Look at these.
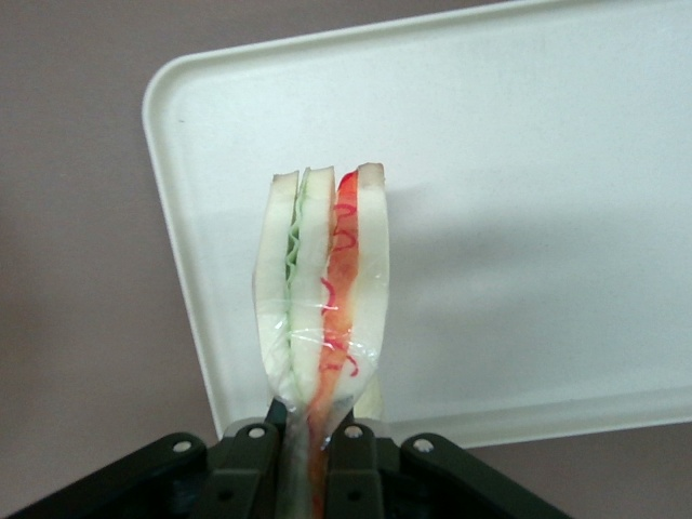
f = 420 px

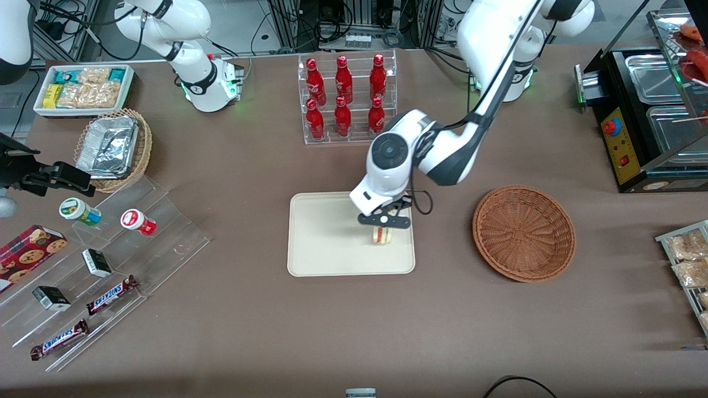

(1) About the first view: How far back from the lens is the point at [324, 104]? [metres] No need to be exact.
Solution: 0.25 m.
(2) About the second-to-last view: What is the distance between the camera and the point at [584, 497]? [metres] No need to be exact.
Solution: 0.30 m.
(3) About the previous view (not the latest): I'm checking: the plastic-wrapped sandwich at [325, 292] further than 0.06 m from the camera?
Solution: Yes.
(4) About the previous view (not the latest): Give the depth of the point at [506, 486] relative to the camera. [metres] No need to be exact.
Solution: 0.09 m.
